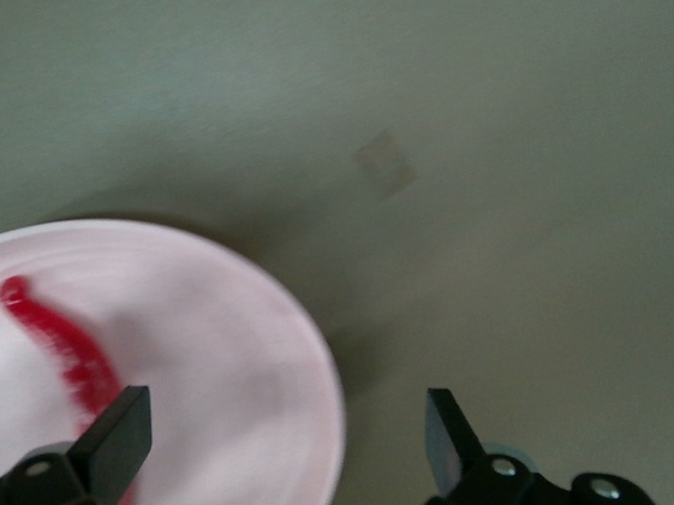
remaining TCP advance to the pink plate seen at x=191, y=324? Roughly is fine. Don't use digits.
Forty-three millimetres
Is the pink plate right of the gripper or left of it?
Left
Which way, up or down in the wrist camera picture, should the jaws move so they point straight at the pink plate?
Up
